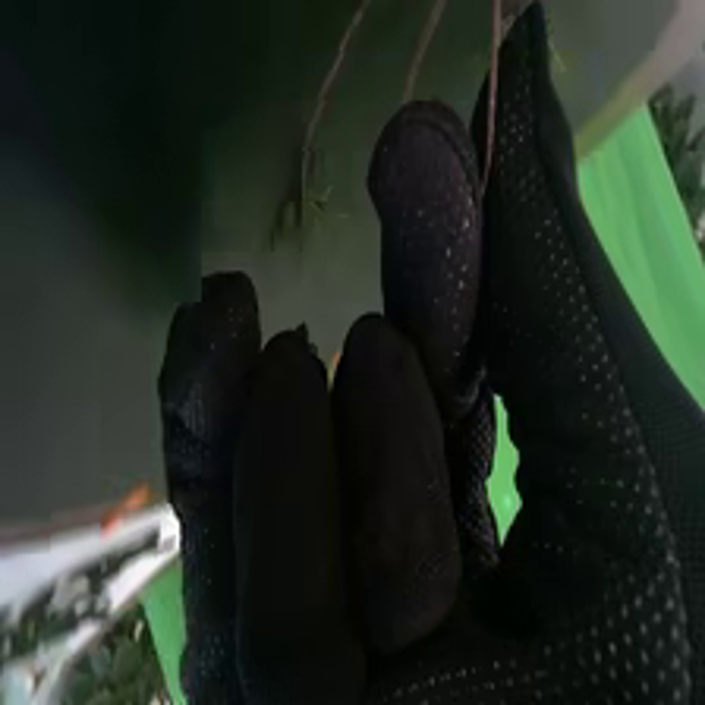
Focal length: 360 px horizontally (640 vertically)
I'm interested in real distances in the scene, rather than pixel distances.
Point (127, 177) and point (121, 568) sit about 241mm from each other.
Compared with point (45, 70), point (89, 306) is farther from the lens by 39mm.
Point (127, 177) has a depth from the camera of 90mm.
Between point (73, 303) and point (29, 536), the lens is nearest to point (73, 303).
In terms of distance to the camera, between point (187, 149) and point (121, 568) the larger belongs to point (121, 568).
